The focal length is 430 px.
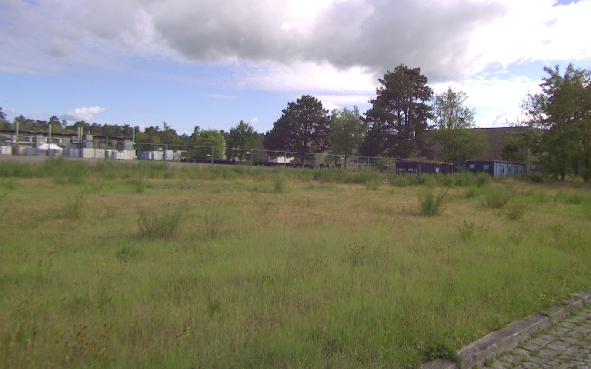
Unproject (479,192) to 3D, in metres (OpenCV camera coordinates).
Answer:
(8.21, 0.35, 19.16)

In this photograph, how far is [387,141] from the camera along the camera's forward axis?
7028 centimetres

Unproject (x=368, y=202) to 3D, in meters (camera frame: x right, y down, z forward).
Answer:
(2.53, 0.59, 14.84)

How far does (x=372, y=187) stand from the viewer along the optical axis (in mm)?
22232

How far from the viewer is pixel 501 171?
35.0m

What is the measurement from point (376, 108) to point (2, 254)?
6940cm

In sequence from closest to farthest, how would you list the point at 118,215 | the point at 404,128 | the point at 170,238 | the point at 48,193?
the point at 170,238
the point at 118,215
the point at 48,193
the point at 404,128

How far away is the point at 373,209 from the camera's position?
43.8 feet

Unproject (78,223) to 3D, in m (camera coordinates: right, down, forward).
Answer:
(-4.37, 0.75, 8.76)

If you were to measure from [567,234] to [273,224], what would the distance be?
6426 millimetres

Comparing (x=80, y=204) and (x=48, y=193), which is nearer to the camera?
(x=80, y=204)

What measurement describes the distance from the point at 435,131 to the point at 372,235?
67.1m

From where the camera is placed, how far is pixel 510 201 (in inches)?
604

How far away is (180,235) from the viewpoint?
7640 mm

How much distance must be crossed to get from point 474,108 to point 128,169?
203 feet

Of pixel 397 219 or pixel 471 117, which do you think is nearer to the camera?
pixel 397 219

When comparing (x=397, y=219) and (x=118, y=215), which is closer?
(x=118, y=215)

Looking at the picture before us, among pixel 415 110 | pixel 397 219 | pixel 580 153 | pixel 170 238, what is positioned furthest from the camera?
pixel 415 110

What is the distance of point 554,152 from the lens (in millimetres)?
37898

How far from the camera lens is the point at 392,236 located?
800 cm

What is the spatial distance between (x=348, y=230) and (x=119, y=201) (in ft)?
22.4

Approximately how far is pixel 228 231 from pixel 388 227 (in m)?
3.44

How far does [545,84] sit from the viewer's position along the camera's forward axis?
35933 millimetres
